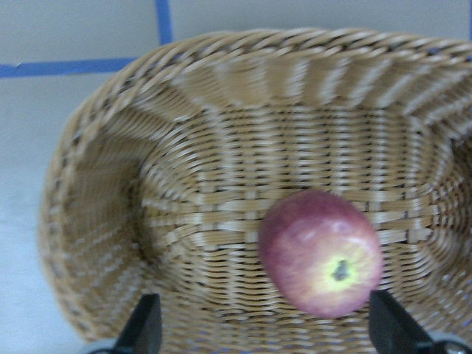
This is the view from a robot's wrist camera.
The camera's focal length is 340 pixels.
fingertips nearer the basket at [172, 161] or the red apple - The red apple.
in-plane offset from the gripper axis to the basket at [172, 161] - Left by 5.9 cm, then up by 5.8 cm.
